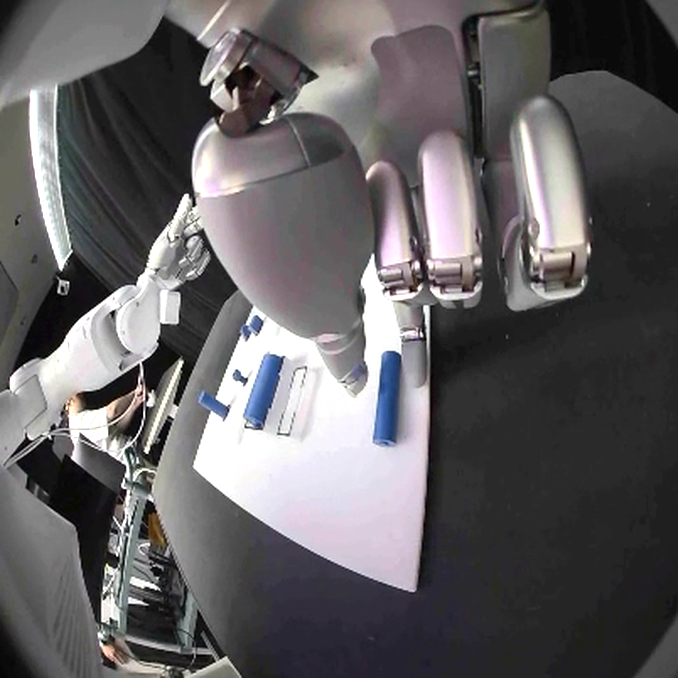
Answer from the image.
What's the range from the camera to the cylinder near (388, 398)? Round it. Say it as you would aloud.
Thirteen centimetres
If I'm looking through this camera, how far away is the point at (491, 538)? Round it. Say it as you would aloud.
Eight centimetres
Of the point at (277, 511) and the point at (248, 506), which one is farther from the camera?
The point at (248, 506)
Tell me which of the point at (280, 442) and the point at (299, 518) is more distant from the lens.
The point at (280, 442)
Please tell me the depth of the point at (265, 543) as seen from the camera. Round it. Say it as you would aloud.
Seventeen centimetres
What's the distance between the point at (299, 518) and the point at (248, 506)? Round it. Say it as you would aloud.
Eight centimetres
